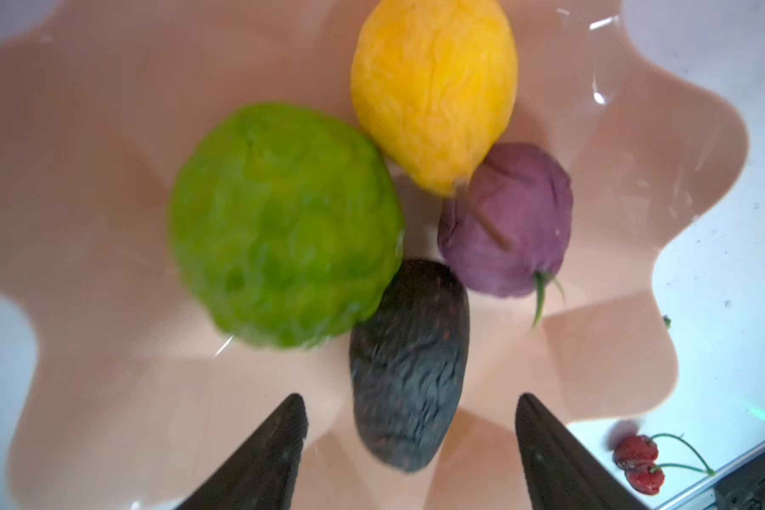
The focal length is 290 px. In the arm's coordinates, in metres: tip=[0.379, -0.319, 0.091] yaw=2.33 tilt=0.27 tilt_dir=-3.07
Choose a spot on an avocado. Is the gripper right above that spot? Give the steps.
Avocado: at (408, 366)
Where the gripper would land: (399, 381)
Offset right in the image ≈ 0.003 m
Offset up in the image ≈ 0.005 m
Image right, in the arm's axes = (cos(yaw), sin(yaw)) = (cos(2.33), sin(2.33)) = (-0.688, 0.725)
Image up, in the arm's axes = (-sin(yaw), cos(yaw)) = (-0.725, -0.688)
Move = offset right × image right + offset up × image up = 0.003 × (-0.688, 0.725) + 0.005 × (-0.725, -0.688) = (-0.006, -0.001) m
Goal = tip + move = (0.379, -0.319) + (-0.006, -0.001) = (0.373, -0.320) m
Distance to move = √((-0.006)² + (-0.001)²) = 0.006 m
Lined up (within 0.02 m)? 0.006 < 0.02, so yes
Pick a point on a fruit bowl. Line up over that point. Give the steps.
Fruit bowl: at (619, 353)
Where the gripper would land: (399, 381)
Offset right in the image ≈ 0.104 m
Offset up in the image ≈ -0.004 m
Image right, in the arm's axes = (cos(yaw), sin(yaw)) = (cos(2.33), sin(2.33)) = (-0.688, 0.725)
Image up, in the arm's axes = (-sin(yaw), cos(yaw)) = (-0.725, -0.688)
Move = offset right × image right + offset up × image up = 0.104 × (-0.688, 0.725) + (-0.004) × (-0.725, -0.688) = (-0.069, 0.078) m
Goal = tip + move = (0.379, -0.319) + (-0.069, 0.078) = (0.310, -0.241) m
Distance to move = √((-0.069)² + 0.078²) = 0.104 m
Already lined up (within 0.02 m)? 0.104 ≥ 0.02, so no
